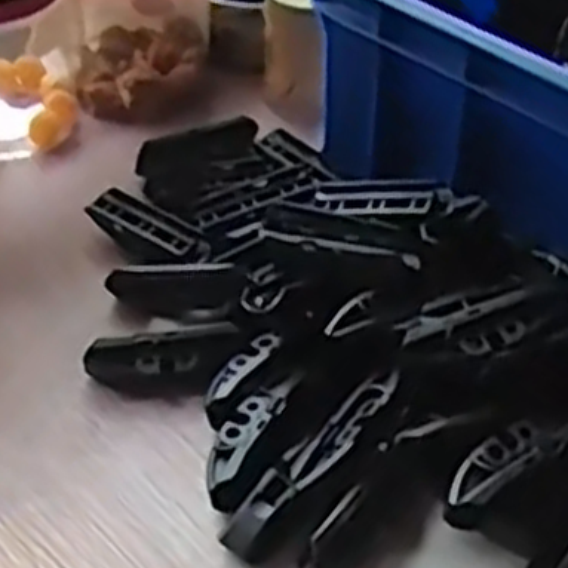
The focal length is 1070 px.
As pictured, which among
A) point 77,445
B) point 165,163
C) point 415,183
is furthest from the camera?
point 165,163

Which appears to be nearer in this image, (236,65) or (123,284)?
(123,284)

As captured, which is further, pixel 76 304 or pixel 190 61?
pixel 190 61

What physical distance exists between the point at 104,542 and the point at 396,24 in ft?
0.85

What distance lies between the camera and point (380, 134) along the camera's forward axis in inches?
21.23

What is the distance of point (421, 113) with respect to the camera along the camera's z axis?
512 millimetres

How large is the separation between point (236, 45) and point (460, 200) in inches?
8.45

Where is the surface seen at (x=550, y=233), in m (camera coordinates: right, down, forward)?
(0.122, -0.023, 0.500)

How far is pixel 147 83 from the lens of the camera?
62.5 cm

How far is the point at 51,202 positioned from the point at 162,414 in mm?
169

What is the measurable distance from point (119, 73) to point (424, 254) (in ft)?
0.85

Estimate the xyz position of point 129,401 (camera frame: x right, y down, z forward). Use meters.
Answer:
(-0.068, 0.052, 0.471)

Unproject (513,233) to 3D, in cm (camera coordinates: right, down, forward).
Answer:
(10.7, -2.3, 51.0)

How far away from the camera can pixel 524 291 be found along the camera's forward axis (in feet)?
1.42

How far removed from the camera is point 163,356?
0.47m

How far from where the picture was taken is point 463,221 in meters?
0.49

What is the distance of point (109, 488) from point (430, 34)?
23.8 cm

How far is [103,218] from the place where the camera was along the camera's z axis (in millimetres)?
543

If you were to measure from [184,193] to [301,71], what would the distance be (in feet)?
0.41

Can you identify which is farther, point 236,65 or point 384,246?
point 236,65

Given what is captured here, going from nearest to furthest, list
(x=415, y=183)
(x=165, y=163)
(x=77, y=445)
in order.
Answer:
(x=77, y=445) → (x=415, y=183) → (x=165, y=163)

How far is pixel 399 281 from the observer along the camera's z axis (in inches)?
18.40

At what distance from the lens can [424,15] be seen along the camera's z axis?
18.62 inches
